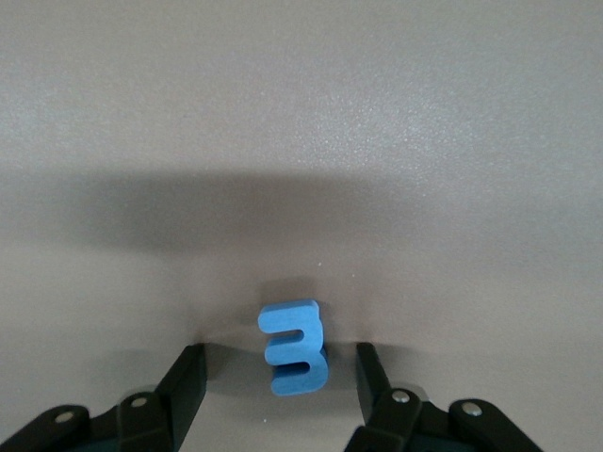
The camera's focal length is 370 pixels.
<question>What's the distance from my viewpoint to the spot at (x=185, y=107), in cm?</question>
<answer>13.5 cm</answer>
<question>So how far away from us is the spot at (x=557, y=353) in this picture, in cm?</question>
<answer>14.7 cm</answer>
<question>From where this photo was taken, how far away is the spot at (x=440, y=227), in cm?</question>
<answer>14.0 cm</answer>
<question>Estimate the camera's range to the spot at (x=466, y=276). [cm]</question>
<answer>14.3 cm</answer>
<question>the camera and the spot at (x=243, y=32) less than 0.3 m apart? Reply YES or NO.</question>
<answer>YES</answer>
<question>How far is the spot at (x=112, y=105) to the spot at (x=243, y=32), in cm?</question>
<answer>5.6 cm</answer>
